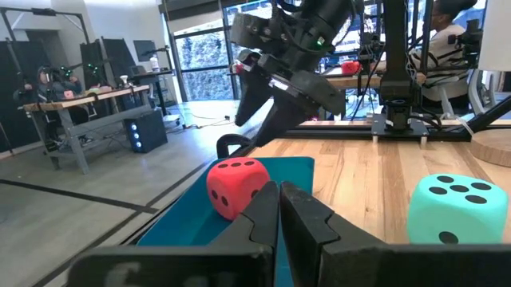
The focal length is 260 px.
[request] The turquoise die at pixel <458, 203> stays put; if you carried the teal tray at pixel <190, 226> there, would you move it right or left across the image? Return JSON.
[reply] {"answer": "right"}
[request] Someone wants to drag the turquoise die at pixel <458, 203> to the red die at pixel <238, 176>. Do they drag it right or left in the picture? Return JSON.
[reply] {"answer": "left"}
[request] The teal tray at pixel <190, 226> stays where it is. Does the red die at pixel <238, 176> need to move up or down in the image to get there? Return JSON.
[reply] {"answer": "down"}
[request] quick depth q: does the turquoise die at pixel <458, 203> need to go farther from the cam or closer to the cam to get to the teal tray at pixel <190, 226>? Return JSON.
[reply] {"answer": "farther"}
